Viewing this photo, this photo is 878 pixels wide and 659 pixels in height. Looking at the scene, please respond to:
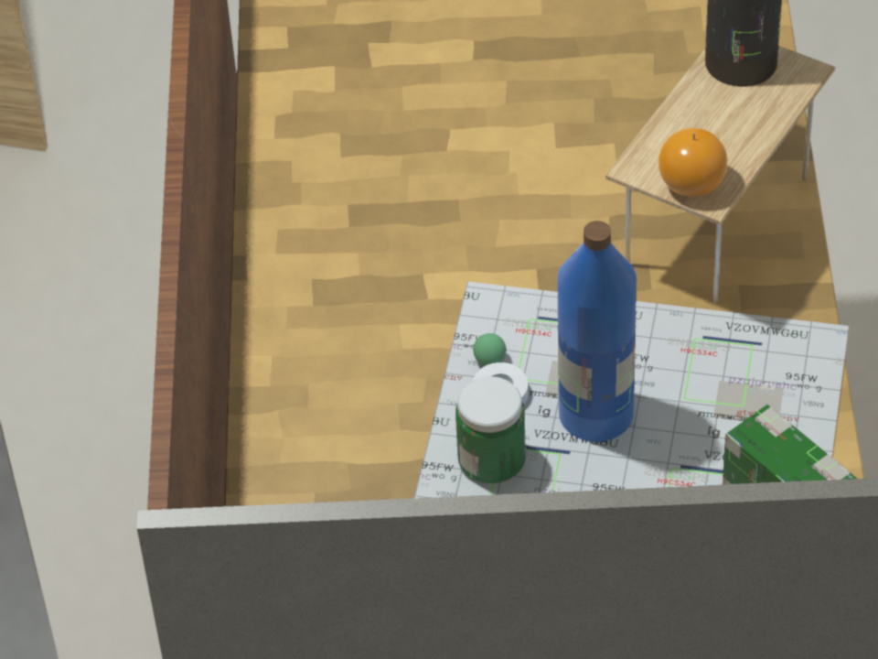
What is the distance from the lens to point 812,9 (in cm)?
509.7

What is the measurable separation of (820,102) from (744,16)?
1648 mm

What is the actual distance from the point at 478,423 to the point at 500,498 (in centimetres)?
67.0

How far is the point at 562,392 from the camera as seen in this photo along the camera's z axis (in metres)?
3.253

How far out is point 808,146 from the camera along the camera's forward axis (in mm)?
3500

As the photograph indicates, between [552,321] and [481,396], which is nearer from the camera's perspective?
[481,396]

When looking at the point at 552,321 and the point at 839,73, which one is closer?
the point at 552,321

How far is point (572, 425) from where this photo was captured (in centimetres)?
327.4

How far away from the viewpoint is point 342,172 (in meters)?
3.586

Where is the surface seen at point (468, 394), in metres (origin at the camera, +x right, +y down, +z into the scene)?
(0.034, 0.073, 3.194)

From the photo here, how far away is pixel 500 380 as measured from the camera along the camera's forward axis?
320.6 cm

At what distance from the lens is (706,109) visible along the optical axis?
3.384 meters

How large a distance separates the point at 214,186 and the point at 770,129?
27.66 inches

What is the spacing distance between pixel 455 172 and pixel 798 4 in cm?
169.9

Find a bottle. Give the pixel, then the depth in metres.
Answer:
[596, 338], 3.141 metres

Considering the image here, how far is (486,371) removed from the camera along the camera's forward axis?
333.2 cm

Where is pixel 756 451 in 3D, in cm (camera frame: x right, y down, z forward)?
(33.7, 12.9, 299.8)

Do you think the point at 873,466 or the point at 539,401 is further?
the point at 873,466
